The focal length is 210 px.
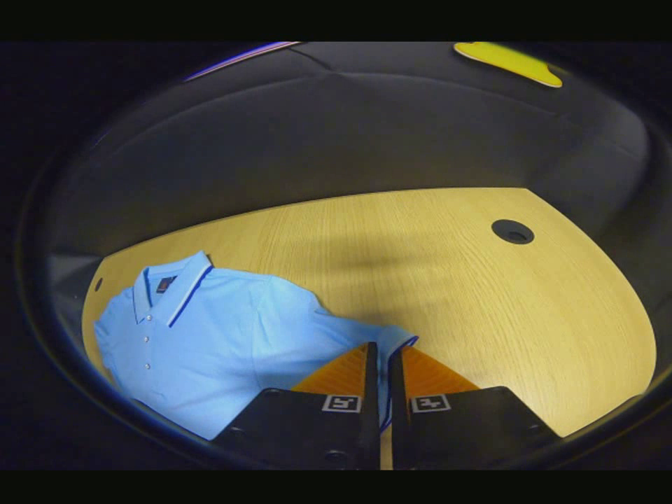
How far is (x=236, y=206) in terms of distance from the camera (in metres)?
0.309

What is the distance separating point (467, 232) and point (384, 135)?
167mm

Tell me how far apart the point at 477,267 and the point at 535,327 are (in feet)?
0.288

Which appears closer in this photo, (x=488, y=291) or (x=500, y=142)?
(x=488, y=291)

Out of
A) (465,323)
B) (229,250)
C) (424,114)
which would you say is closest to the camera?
(465,323)

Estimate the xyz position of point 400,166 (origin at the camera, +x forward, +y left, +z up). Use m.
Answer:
(0.261, -0.082, 0.137)

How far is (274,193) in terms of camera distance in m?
0.296

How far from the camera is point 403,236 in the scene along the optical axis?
213 mm

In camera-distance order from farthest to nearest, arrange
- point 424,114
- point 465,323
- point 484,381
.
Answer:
1. point 424,114
2. point 465,323
3. point 484,381

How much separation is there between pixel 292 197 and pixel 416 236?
0.193m

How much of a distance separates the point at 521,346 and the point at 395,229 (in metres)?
0.184

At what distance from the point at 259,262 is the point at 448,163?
0.954ft

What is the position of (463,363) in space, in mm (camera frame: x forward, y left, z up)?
(104, -82, -86)

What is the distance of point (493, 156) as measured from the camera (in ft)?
0.729

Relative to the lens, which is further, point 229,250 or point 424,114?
point 229,250

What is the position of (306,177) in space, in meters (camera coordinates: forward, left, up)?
(0.276, 0.046, 0.117)

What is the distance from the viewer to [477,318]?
4.98 inches

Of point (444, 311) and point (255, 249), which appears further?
point (255, 249)

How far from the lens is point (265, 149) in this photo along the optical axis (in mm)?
225

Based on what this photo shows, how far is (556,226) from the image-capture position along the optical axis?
7.11 inches

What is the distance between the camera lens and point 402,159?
0.825ft

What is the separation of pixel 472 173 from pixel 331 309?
0.998ft

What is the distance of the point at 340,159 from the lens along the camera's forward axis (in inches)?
9.94
